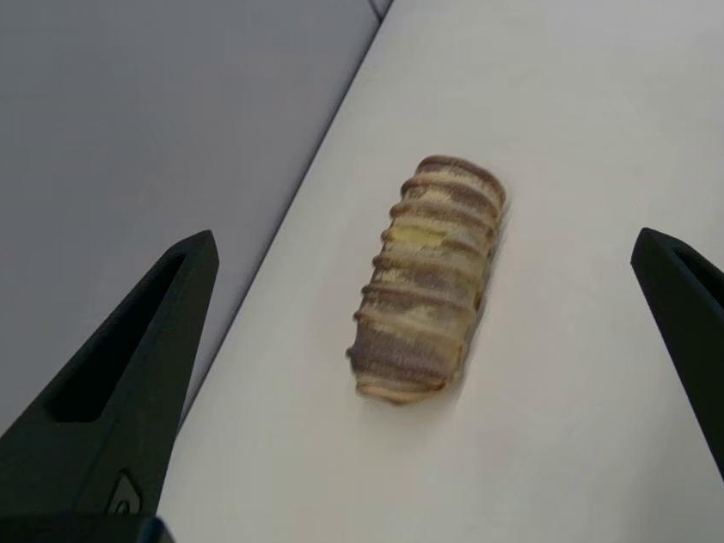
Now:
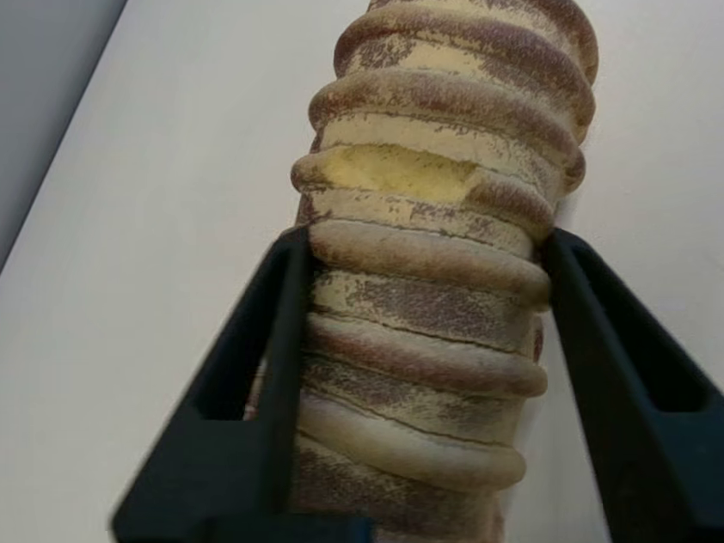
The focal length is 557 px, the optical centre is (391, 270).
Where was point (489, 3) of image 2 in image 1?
[456, 174]
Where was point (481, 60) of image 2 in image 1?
[450, 195]
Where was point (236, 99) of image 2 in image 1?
[358, 204]
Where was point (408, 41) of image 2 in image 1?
[425, 188]
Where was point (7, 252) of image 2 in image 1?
[249, 272]
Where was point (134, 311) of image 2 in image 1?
[308, 298]
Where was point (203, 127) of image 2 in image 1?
[342, 216]
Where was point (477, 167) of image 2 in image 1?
[446, 233]
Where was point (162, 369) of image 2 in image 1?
[321, 324]
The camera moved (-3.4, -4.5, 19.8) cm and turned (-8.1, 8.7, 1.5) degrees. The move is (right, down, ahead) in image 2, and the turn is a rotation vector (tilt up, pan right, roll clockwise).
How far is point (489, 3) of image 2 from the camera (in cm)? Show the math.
In image 1: (456, 174)
Lens distortion: small
With the camera's turn undone = (456, 174) rotated by (8.1, -8.7, -1.5) degrees = (368, 90)
Parallax in x = 368 - 489 = -121 px
Pixels from centre = 368 - 391 = -23 px
Depth = (focal length * move right - pixels from centre * move ahead) / parallax = (557 * (-3.4) - (-23) * 19.8) / (-121) = (-1893.8 - (-455.4)) / (-121) = -1438.4 / (-121) = 11.9 cm
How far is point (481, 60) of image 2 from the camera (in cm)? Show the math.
In image 1: (450, 195)
Lens distortion: small
With the camera's turn undone = (450, 195) rotated by (8.1, -8.7, -1.5) degrees = (362, 113)
Parallax in x = 362 - 481 = -119 px
Pixels from centre = 362 - 391 = -29 px
Depth = (focal length * move right - pixels from centre * move ahead) / parallax = (557 * (-3.4) - (-29) * 19.8) / (-119) = (-1893.8 - (-574.2)) / (-119) = -1319.6 / (-119) = 11.1 cm
